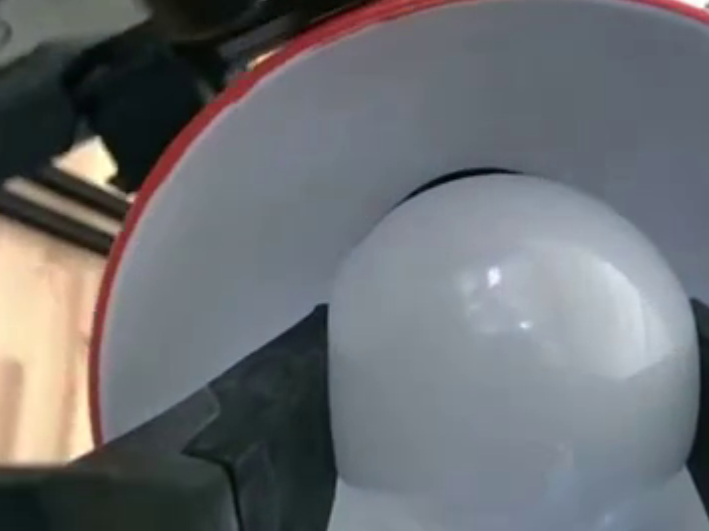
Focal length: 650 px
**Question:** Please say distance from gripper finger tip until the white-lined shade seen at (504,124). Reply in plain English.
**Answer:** Measured at the fingertips, my distance to the white-lined shade seen at (504,124) is 0.035 m.

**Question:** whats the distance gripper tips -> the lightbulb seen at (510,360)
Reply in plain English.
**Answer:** Right now, the lightbulb seen at (510,360) is 0.033 m from the gripper tips.

